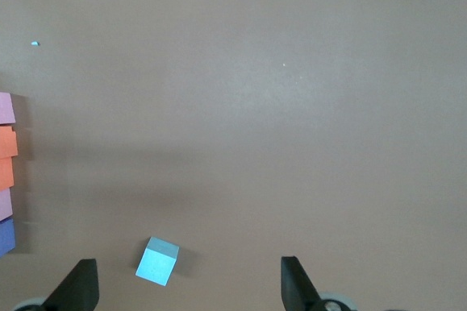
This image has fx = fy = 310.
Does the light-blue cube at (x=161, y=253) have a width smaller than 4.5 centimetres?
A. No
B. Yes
A.
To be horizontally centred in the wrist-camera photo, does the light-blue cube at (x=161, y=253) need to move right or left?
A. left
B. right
B.
